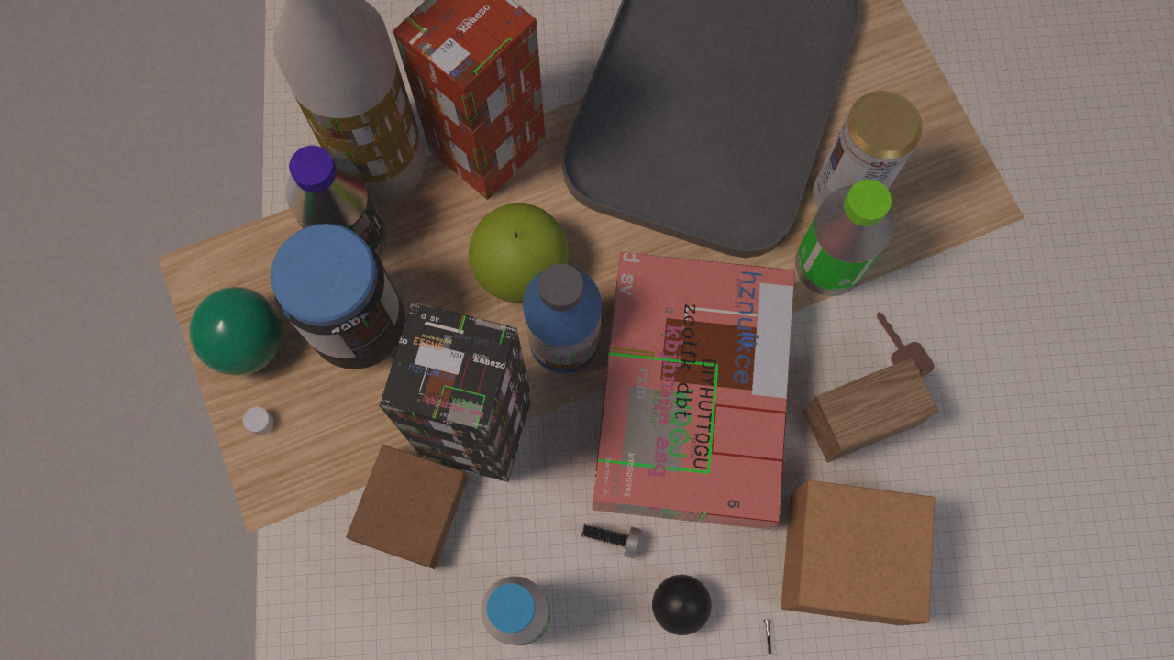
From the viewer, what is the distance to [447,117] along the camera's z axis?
0.810 m

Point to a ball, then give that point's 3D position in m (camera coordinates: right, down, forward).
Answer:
(236, 331), at (-0.256, 0.001, 0.813)

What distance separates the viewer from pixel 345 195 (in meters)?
0.793

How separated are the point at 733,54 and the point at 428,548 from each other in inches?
18.93

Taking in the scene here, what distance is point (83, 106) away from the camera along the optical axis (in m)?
1.951

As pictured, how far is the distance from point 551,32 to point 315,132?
247 mm

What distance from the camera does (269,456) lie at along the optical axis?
33.57 inches

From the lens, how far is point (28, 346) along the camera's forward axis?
183.0cm

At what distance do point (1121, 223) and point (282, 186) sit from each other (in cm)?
68.7

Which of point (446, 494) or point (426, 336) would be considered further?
point (446, 494)

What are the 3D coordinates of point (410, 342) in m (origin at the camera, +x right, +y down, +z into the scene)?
(-0.107, 0.007, 0.672)

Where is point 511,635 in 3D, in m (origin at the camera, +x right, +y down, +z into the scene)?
(-0.049, 0.197, 0.717)

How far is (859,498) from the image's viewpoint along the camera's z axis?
77.2 centimetres

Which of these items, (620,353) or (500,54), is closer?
(500,54)

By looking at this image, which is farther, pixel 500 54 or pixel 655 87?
pixel 655 87

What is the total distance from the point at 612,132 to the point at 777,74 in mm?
150

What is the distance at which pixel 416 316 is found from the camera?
2.220 ft

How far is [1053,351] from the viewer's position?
87.7 cm

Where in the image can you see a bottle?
(515, 611)
